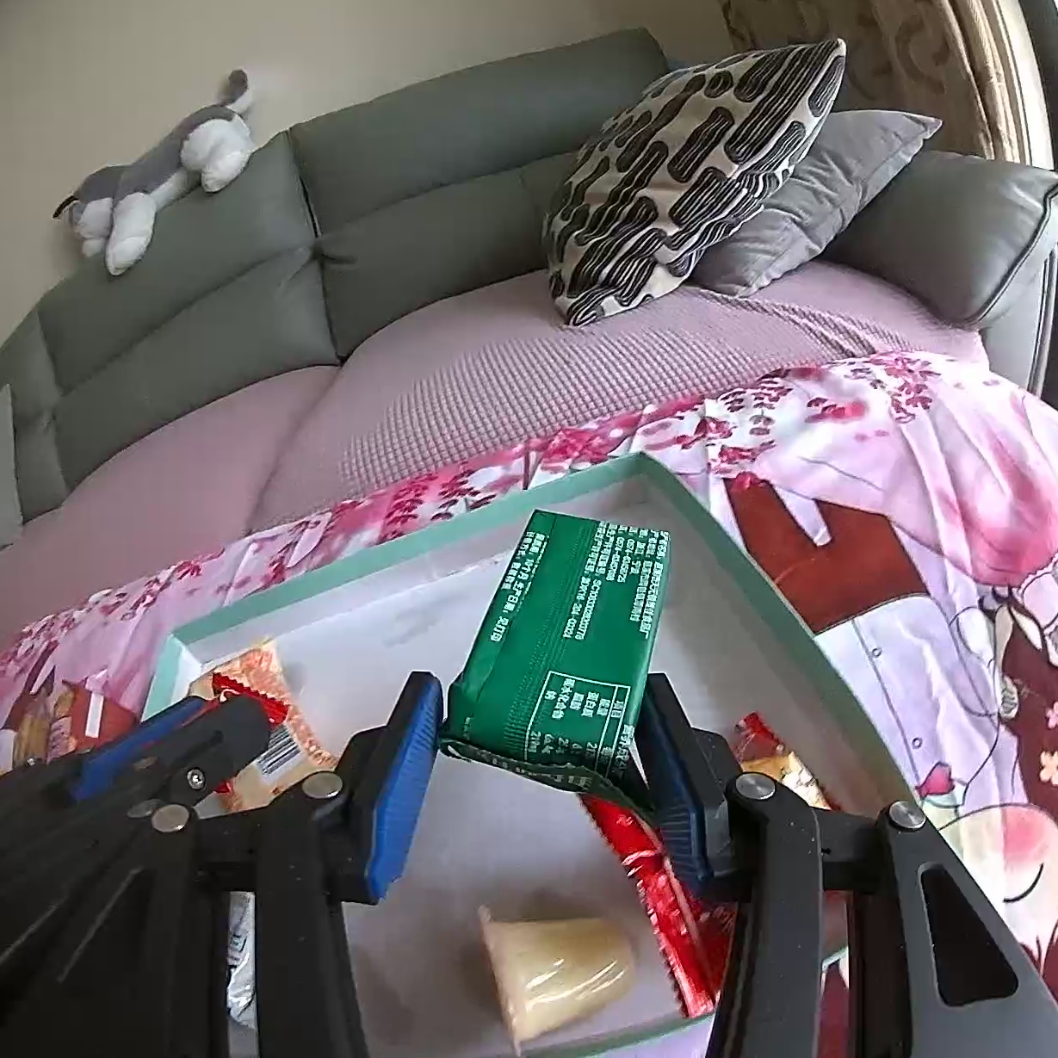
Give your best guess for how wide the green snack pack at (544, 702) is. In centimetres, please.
Probably around 3.9 centimetres.

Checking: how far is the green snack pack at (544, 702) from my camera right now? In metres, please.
That's 0.106 metres.

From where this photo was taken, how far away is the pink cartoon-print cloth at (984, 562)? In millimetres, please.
Looks like 181 millimetres.

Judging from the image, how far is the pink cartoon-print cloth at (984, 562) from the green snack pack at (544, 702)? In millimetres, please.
It comes to 224 millimetres.

